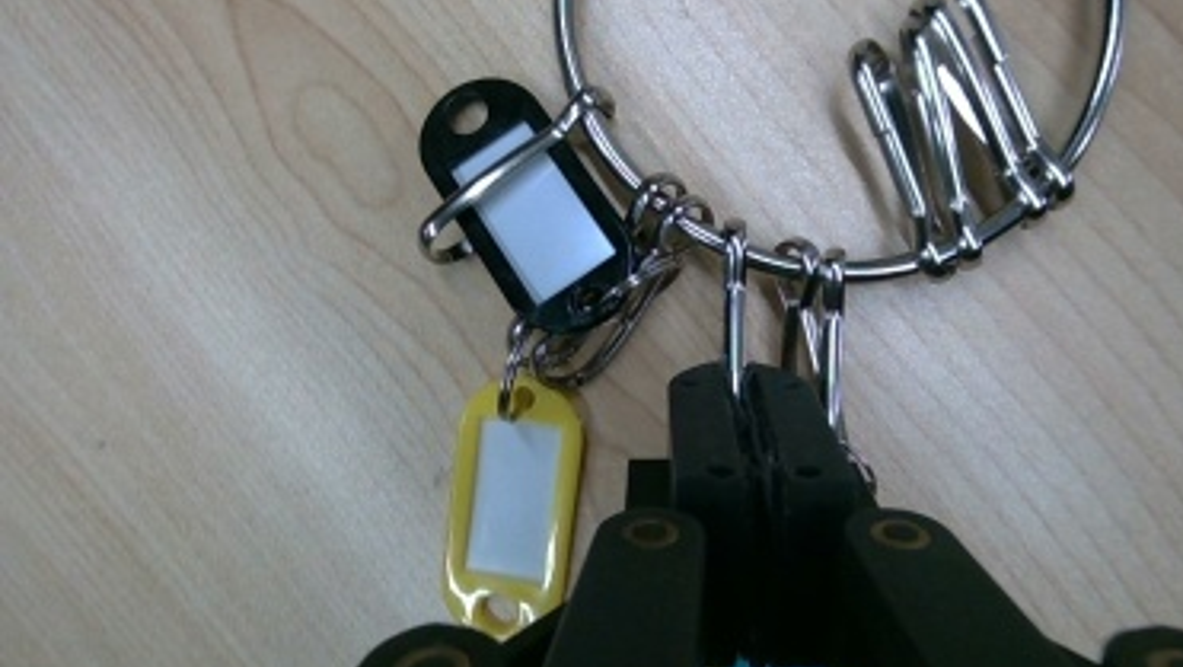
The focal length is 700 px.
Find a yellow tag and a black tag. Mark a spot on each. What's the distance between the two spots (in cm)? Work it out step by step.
Yellow tag: at (518, 457), depth ≈ 11.9 cm
Black tag: at (546, 234), depth ≈ 10.8 cm
Difference in the image plane ≈ 3.7 cm
Depth difference = 11.9 − 10.8 = 1.1 cm
Total distance = √(difference in the image plane² + depth difference²) = √(3.7² + 1.1²) = 3.9 cm
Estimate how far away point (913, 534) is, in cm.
7.2
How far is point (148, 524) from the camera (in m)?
0.124
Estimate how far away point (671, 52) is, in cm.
11.4
